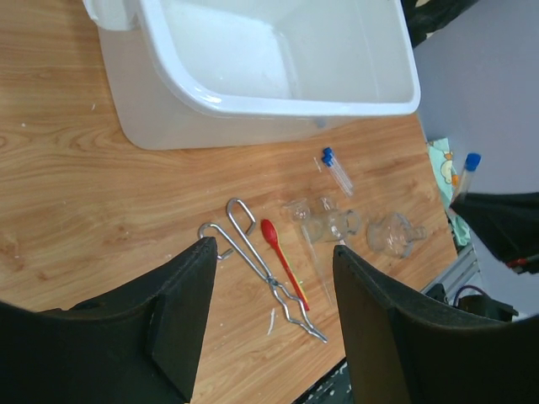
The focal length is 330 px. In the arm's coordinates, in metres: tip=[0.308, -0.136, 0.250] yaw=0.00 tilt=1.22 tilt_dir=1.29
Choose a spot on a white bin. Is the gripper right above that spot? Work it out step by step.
White bin: at (206, 73)
Going straight down, the gripper lands at: (137, 267)
Gap right in the image ~ 0.053 m
Gap up in the image ~ 0.250 m
Image right, in the arm's axes = (cos(yaw), sin(yaw)) = (cos(0.00), sin(0.00)) = (1.000, 0.000)
Image up, in the arm's axes = (-sin(yaw), cos(yaw)) = (0.000, 1.000)
Move = gap right * image right + gap up * image up = 0.053 * (1.000, 0.000) + 0.250 * (0.000, 1.000) = (0.053, 0.250) m
Goal = tip + move = (0.308, -0.136) + (0.053, 0.250) = (0.361, 0.114) m
Distance to move = sqrt(0.053**2 + 0.250**2) = 0.256 m
Lined up (within 0.02 m)? 0.256 >= 0.02, so no
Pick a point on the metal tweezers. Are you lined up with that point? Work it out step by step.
Metal tweezers: at (268, 278)
Going straight down, the gripper lands at: (137, 267)
Gap right in the image ~ 0.166 m
Gap up in the image ~ -0.004 m
Image right, in the arm's axes = (cos(yaw), sin(yaw)) = (cos(0.00), sin(0.00)) = (1.000, 0.000)
Image up, in the arm's axes = (-sin(yaw), cos(yaw)) = (0.000, 1.000)
Move = gap right * image right + gap up * image up = 0.166 * (1.000, 0.000) + (-0.004) * (0.000, 1.000) = (0.166, -0.004) m
Goal = tip + move = (0.308, -0.136) + (0.166, -0.004) = (0.474, -0.140) m
Distance to move = sqrt(0.166**2 + (-0.004)**2) = 0.166 m
Lined up (within 0.02 m)? 0.166 >= 0.02, so no
